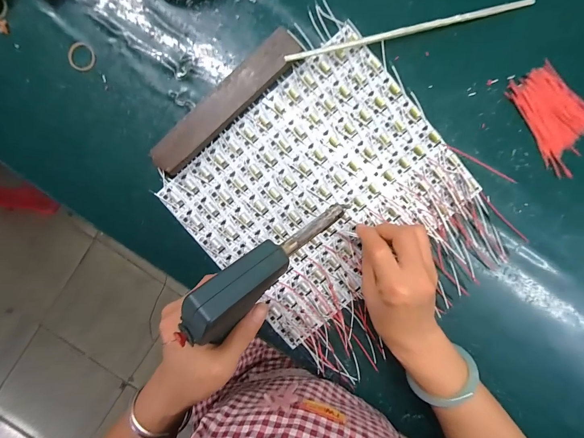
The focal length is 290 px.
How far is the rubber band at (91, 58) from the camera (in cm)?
32.7
